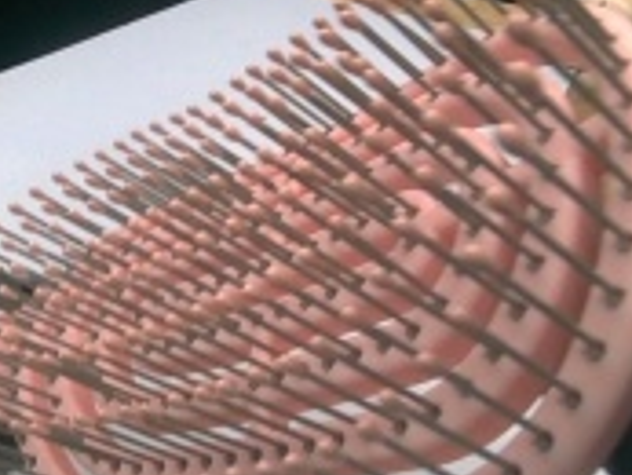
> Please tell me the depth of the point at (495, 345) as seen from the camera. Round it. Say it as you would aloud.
Nine centimetres
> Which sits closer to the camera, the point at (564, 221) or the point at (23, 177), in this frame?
The point at (564, 221)
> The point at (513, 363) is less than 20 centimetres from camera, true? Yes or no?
Yes
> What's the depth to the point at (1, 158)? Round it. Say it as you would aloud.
Forty-one centimetres
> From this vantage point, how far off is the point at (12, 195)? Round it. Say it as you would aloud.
Thirty-eight centimetres
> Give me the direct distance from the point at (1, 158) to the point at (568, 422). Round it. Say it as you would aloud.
Thirty-eight centimetres
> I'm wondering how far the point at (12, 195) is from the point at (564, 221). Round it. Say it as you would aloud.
Thirty-three centimetres
